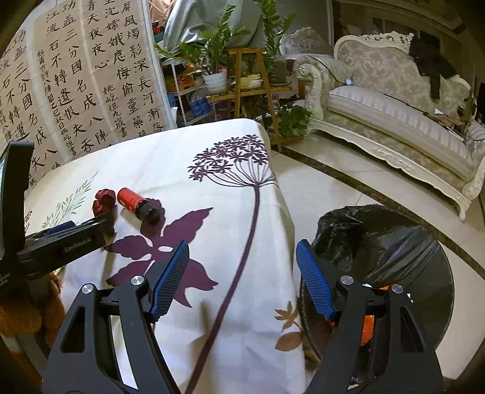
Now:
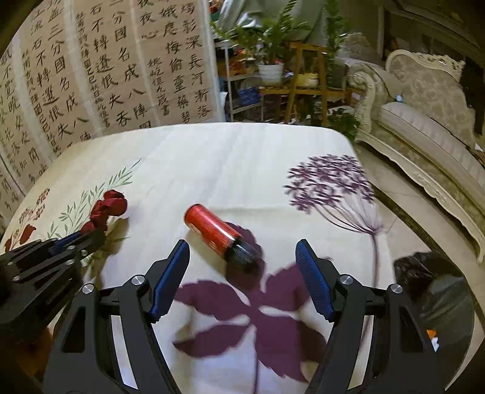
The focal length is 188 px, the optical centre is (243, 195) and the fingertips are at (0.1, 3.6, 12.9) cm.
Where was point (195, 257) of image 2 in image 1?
[125, 223]
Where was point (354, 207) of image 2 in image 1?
[242, 170]
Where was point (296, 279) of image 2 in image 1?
[184, 226]
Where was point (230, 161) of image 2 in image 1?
[154, 159]
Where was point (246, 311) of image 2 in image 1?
[150, 251]
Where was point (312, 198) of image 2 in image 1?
[207, 170]
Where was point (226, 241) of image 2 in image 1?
[136, 204]
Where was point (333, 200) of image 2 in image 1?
[224, 168]
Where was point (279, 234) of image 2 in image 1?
[178, 198]
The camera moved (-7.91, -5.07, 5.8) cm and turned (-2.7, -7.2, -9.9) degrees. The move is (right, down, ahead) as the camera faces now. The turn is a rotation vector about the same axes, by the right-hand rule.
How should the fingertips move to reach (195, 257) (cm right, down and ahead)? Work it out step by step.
Match in image 1: (125, 223)
Lens distortion: large, but it has little effect on this depth
With the camera's turn undone = (125, 223) rotated by (2.7, 7.2, 9.9) degrees = (154, 195)
Parallax in y = 195 - 257 = -62 px
Pixels from centre = 195 - 195 = 0 px
Depth = (focal length * move down - pixels from centre * move ahead) / parallax = (188 * (-5.07) - 0 * 5.8) / (-62) = (-953.16 - 0) / (-62) = -953.16 / (-62) = 15.4 cm
Right of the camera ~ -4.2 cm
Down from the camera ~ 5.4 cm
Offset = (right, down, depth) - fingertips = (-4.2, 5.4, 15.4) - (0.1, 3.6, 12.9) = (-4.3, 1.8, 2.5) cm
Between the fingers? no
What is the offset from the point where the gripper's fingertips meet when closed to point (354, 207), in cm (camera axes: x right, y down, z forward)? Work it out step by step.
Match in image 1: (242, 170)
Lens distortion: too large to triangulate
Depth by eye ~ 16.6 cm
Right of the camera ~ 11.3 cm
Down from the camera ~ 1.2 cm
Offset = (right, down, depth) - fingertips = (11.3, 1.2, 16.6) - (0.1, 3.6, 12.9) = (11.2, -2.4, 3.7) cm
Between the fingers? no
